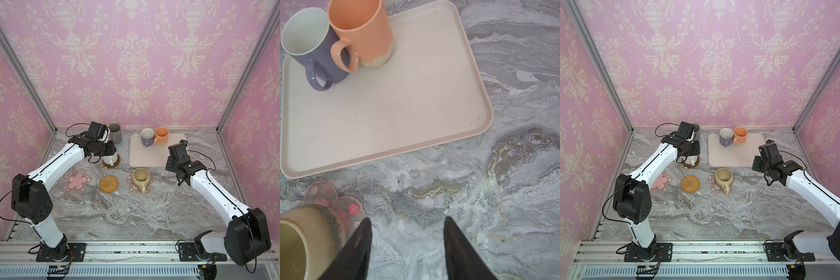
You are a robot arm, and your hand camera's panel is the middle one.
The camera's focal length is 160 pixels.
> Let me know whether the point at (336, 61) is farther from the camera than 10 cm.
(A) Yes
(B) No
A
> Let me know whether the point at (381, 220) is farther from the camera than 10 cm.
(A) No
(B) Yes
B
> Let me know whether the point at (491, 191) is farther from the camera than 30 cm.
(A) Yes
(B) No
B
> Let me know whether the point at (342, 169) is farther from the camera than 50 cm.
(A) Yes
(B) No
B
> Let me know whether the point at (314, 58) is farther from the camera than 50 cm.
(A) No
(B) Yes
A
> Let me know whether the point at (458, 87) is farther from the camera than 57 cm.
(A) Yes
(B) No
B
